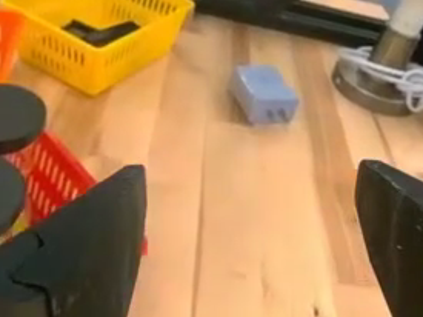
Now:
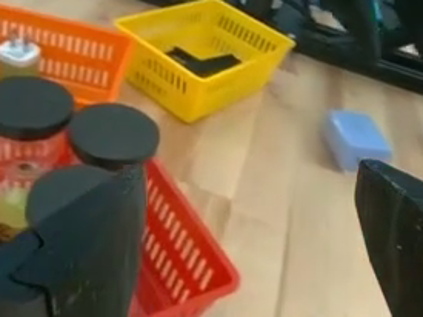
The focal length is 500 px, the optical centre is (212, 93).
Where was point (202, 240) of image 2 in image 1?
hidden
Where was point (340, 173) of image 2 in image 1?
[251, 126]
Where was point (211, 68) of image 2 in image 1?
[109, 37]
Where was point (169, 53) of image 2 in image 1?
[66, 26]
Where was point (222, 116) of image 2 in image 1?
[128, 84]
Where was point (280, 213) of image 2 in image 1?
[194, 173]
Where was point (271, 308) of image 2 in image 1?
[190, 266]
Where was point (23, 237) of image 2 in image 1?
on the gripper
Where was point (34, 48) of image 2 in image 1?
out of view
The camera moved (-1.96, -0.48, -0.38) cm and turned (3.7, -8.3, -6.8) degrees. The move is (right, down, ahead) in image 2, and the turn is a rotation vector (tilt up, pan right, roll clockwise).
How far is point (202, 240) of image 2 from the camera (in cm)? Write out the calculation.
In image 1: hidden, so can't triangulate
Depth by eye: about 26.6 cm
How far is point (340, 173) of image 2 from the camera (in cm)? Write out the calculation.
In image 1: (251, 126)
Lens distortion: small
With the camera's turn undone = (251, 126) rotated by (-3.7, 8.3, 6.8) degrees = (319, 169)
Disparity in x = 319 - 340 = -21 px
Pixels from centre = 319 - 212 = 107 px
Depth = (focal length * move right - pixels from centre * move ahead) / disparity = (500 * (-1.96) - 107 * (-0.38)) / (-21) = (-980 - (-40.66)) / (-21) = -939.34 / (-21) = 44.7 cm
